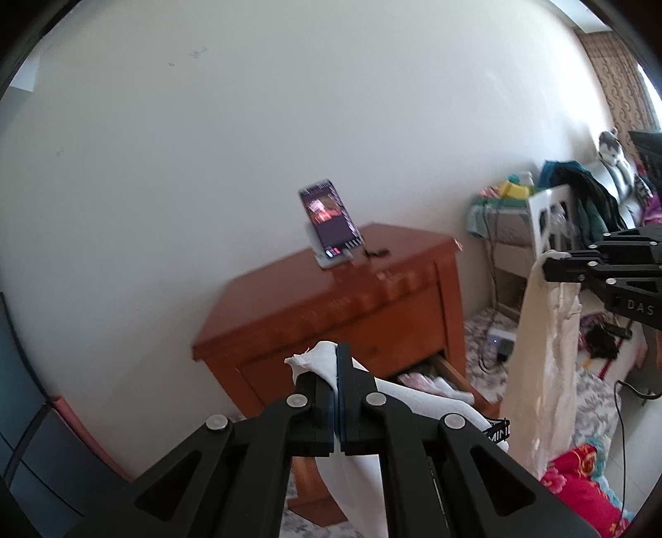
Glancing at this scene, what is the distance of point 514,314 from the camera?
791 millimetres

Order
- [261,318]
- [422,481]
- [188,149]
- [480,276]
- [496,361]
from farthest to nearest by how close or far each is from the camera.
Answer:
[480,276], [496,361], [188,149], [261,318], [422,481]

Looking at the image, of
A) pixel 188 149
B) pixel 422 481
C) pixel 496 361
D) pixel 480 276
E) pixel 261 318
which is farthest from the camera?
pixel 480 276

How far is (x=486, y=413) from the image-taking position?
295 mm

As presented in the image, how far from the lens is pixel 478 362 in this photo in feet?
2.260

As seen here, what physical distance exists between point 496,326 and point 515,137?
0.841m

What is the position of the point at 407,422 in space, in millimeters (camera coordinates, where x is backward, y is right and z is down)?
(-63, 22, 40)

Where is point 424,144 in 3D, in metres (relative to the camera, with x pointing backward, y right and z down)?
(-0.714, 0.313, -0.469)

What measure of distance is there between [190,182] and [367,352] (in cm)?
64.8

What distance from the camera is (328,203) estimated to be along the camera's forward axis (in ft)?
1.600

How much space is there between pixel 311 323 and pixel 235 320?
4.81 inches

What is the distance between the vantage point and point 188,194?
24.27 inches

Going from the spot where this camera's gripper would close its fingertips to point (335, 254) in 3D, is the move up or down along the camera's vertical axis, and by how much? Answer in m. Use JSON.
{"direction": "up", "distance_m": 0.092}

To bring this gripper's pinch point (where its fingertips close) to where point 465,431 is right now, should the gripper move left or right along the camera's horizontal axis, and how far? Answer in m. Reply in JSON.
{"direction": "right", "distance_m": 0.039}

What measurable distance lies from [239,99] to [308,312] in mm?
663

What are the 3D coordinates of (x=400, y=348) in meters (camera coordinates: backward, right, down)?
(-0.449, 0.130, 0.118)

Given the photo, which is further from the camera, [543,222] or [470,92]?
[470,92]

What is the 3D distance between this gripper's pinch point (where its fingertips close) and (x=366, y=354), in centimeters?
32.4

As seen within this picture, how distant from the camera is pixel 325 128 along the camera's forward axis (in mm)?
647

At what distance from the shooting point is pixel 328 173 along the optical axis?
2.255ft

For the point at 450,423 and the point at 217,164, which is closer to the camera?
the point at 450,423

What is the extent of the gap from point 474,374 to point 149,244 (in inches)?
42.09

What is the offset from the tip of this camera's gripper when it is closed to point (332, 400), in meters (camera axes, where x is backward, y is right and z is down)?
(0.049, 0.001, 0.005)

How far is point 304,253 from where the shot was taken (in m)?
0.659

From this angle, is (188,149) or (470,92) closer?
(188,149)

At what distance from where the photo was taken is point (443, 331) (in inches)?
18.18

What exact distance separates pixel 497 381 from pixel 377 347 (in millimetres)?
464
